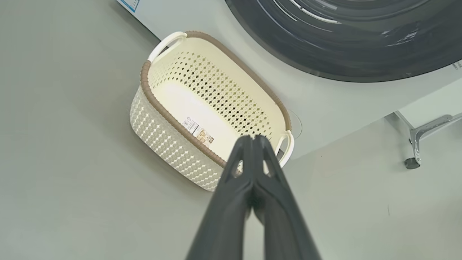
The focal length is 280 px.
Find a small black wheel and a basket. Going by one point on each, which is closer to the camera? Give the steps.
Small black wheel: pixel (412, 164), depth ≈ 118.9 cm
Basket: pixel (206, 103), depth ≈ 63.5 cm
Comparison: 63.5 < 118.9
Answer: basket
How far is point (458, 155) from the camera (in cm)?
184.0
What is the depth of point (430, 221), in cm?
108.4
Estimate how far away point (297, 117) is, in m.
0.61
